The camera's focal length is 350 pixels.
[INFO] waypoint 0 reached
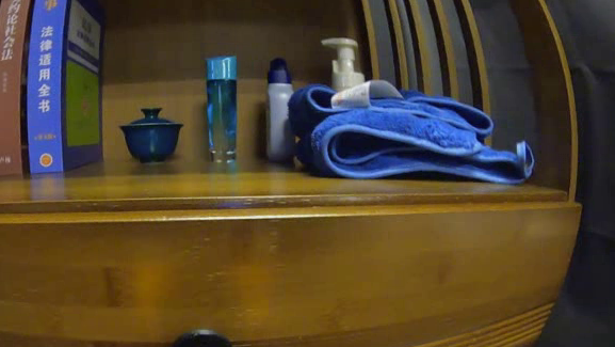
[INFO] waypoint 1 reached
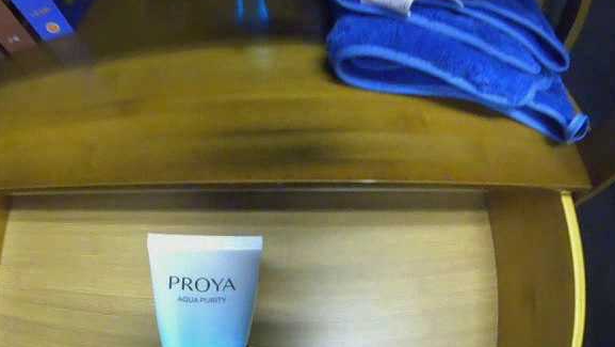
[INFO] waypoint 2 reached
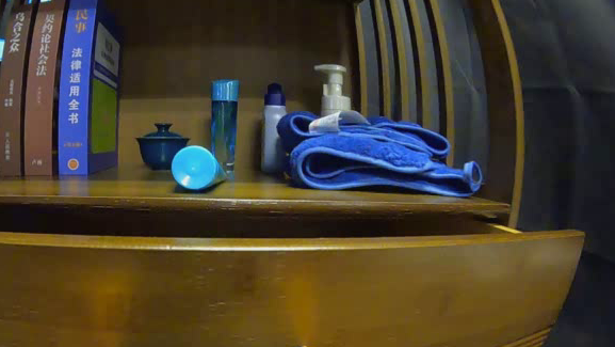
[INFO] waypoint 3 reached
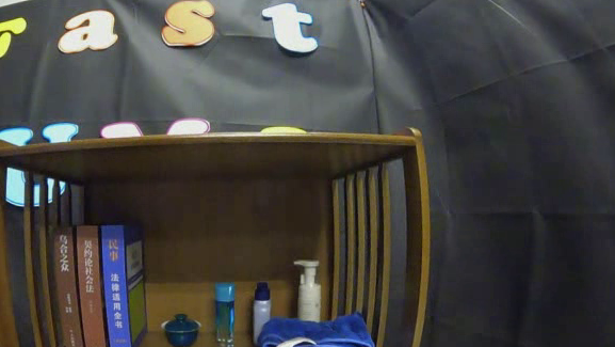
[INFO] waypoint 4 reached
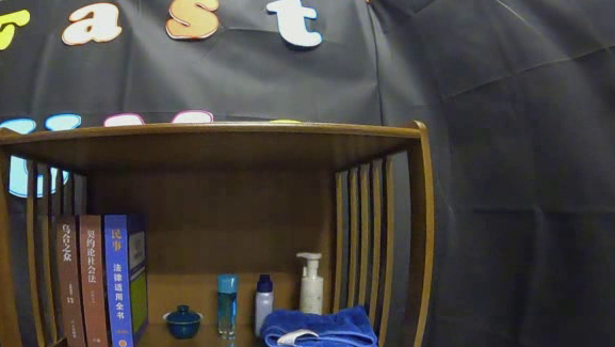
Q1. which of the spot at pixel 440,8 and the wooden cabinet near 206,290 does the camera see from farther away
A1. The spot at pixel 440,8

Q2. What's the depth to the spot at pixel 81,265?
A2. 0.448 metres

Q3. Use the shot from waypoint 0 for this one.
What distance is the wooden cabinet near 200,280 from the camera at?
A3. 0.132 metres

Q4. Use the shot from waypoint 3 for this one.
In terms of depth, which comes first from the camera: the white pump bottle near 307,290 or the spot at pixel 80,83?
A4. The white pump bottle near 307,290

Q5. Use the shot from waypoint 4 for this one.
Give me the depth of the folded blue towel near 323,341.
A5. 0.437 metres

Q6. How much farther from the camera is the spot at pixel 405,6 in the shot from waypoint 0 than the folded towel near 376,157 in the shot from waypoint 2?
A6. 0.122 metres

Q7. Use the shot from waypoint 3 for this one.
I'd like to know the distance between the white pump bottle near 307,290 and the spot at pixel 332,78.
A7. 0.913 metres

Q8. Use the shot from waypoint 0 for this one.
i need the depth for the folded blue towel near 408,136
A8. 0.226 metres

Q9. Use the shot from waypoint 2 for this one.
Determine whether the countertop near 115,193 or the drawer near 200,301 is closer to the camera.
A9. The drawer

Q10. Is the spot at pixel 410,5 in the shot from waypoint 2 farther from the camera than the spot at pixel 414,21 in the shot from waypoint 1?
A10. Yes

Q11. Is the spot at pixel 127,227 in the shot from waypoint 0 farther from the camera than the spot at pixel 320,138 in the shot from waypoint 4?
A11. No

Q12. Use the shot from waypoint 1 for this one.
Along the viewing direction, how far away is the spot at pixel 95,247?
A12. 0.244 metres

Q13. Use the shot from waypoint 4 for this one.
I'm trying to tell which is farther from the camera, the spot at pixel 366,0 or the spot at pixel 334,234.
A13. The spot at pixel 366,0

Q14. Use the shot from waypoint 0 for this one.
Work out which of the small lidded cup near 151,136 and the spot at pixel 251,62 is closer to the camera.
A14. The small lidded cup near 151,136

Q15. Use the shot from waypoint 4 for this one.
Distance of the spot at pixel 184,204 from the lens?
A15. 0.676 metres

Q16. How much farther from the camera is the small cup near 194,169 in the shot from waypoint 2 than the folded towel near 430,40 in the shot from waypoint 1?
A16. 0.060 metres

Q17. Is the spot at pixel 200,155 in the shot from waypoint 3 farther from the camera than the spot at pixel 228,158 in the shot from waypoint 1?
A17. Yes

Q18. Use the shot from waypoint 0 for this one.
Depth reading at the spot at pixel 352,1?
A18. 0.528 metres

